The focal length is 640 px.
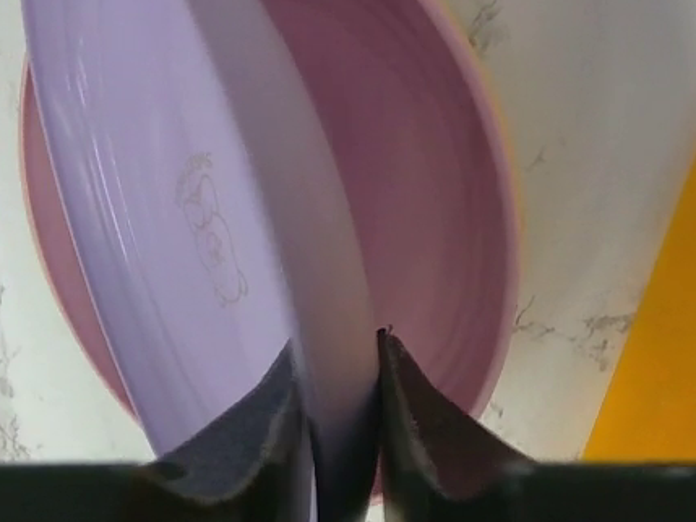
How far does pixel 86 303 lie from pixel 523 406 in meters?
0.168

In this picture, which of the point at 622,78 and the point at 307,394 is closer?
the point at 307,394

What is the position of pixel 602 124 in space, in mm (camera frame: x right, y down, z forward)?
(69, -37, 171)

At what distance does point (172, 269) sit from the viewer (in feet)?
0.703

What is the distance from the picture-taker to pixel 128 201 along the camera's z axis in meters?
0.220

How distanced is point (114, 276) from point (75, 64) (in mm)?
76

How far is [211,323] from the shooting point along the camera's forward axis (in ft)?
0.671

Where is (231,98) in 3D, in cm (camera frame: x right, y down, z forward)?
(-1.7, -2.4, 9.4)

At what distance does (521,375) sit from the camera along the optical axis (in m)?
0.202

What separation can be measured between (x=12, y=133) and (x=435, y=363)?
223mm

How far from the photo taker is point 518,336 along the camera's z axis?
0.654 feet

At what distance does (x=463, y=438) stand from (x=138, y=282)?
6.88 inches

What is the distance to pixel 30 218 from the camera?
24.4 centimetres

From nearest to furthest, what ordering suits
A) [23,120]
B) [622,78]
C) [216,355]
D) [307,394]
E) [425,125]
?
[307,394] < [622,78] < [425,125] < [216,355] < [23,120]

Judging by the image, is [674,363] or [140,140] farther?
[140,140]

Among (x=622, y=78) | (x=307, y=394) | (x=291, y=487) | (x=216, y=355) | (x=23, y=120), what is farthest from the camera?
(x=23, y=120)

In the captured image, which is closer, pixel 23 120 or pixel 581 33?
pixel 581 33

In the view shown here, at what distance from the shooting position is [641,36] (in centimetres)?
16.0

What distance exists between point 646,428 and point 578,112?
0.093m

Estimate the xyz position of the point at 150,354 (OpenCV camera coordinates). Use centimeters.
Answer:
(-7.3, 3.5, 23.6)

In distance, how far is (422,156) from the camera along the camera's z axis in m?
0.191

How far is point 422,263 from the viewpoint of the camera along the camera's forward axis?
7.91 inches

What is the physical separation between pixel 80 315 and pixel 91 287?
17mm
